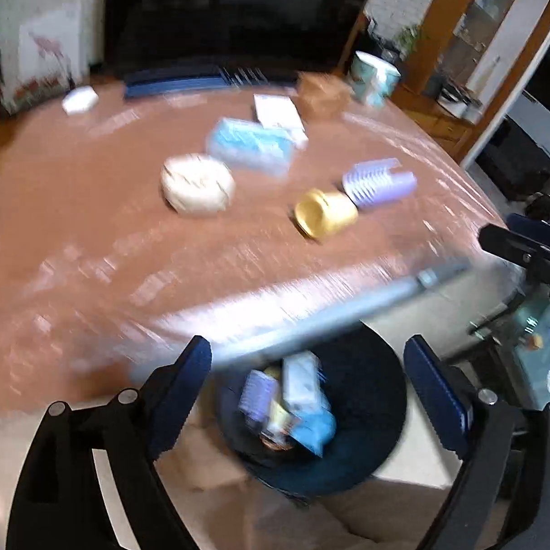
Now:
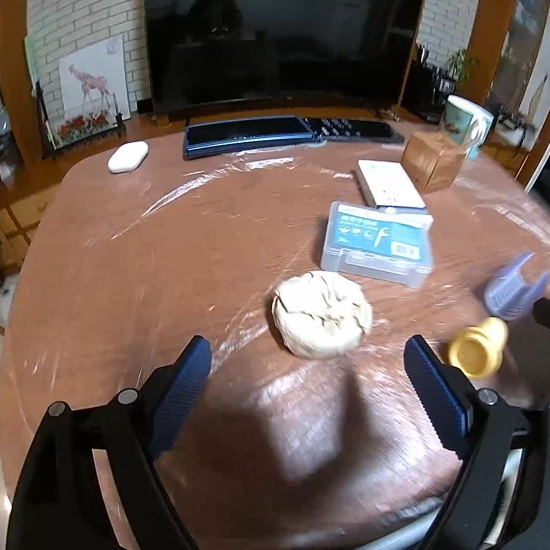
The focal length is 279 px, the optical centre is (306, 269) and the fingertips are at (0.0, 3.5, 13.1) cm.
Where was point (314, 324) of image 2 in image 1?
[187, 183]
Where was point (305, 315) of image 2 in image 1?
[181, 177]
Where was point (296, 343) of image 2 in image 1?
[174, 197]
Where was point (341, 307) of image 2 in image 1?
[207, 174]
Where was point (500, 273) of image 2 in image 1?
[357, 170]
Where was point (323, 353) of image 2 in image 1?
[193, 206]
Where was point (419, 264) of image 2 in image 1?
[282, 161]
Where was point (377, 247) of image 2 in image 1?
[247, 145]
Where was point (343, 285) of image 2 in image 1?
[212, 163]
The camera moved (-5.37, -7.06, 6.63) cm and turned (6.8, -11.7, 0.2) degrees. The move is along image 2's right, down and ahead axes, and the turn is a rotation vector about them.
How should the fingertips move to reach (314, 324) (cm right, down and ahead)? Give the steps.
In image 1: (187, 183)
Lens distortion: too large to triangulate
Depth: about 14.9 cm
Right of the camera = (x - centre x) * depth / focal length = (314 - 306) * 14.9 / 279 = 0.4 cm
Down from the camera = (y - centre y) * depth / focal length = (324 - 269) * 14.9 / 279 = 2.9 cm
From the fingertips = (right, down, depth) - fingertips = (0.4, 2.9, 14.9) - (0.0, 3.5, 13.1) = (0.4, -0.6, 1.8) cm
Would the fingertips close on that exact spot? no
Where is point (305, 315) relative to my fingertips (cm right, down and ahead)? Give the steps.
In image 1: (181, 177)
Lens distortion: too large to triangulate
Depth: about 15.0 cm
Right of the camera = (x - centre x) * depth / focal length = (305 - 306) * 15.0 / 279 = -0.1 cm
Down from the camera = (y - centre y) * depth / focal length = (315 - 269) * 15.0 / 279 = 2.5 cm
From the fingertips = (right, down, depth) - fingertips = (-0.1, 2.5, 15.0) - (0.0, 3.5, 13.1) = (-0.1, -1.0, 1.9) cm
Would the fingertips close on that exact spot? no
